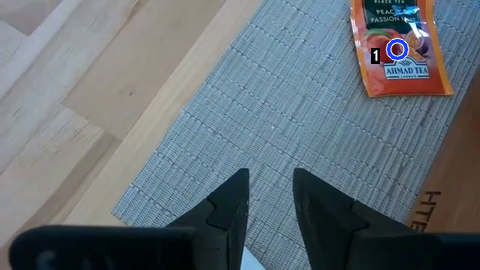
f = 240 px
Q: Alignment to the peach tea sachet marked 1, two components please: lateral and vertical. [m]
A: 0.104 meters to the right and 0.056 meters up.
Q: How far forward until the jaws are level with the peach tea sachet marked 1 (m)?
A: Around 0.093 meters.
